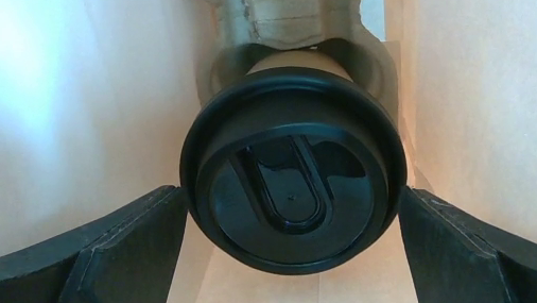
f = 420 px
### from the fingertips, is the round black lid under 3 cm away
Yep

